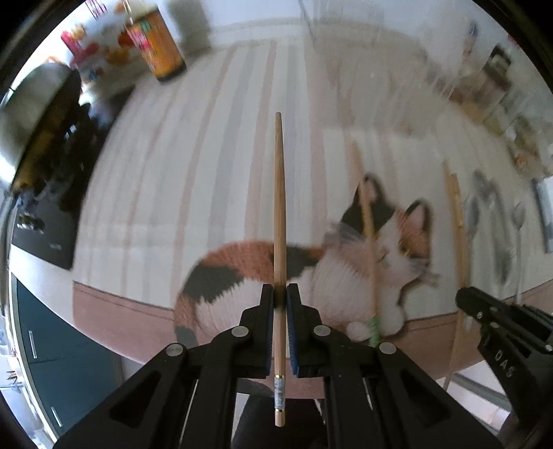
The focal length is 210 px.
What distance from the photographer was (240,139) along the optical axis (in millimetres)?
230

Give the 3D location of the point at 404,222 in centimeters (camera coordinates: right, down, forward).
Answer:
(12.8, -1.3, 19.2)

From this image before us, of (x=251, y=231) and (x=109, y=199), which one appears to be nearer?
(x=251, y=231)

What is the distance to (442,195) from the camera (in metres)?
0.19

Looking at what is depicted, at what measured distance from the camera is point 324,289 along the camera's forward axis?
7.32 inches

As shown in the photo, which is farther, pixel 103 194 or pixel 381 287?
pixel 103 194

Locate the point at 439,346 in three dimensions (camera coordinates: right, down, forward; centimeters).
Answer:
(17.4, 12.2, 15.8)

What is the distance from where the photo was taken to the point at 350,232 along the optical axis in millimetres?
195

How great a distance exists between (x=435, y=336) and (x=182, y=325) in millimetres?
268

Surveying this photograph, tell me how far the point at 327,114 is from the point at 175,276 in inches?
10.12

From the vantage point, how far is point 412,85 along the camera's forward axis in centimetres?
23.6

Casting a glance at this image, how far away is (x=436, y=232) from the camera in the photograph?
18.6 centimetres

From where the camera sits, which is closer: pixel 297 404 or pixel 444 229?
pixel 297 404

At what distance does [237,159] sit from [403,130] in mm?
213

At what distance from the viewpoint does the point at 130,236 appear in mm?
216

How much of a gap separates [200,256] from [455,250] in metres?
0.28

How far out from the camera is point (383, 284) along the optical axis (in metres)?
0.18

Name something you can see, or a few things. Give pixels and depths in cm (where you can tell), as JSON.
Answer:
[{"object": "cat-print mat", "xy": [241, 269], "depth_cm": 19.6}, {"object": "wooden chopstick", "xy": [279, 207], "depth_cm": 13.8}, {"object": "spoons", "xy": [471, 216]}]
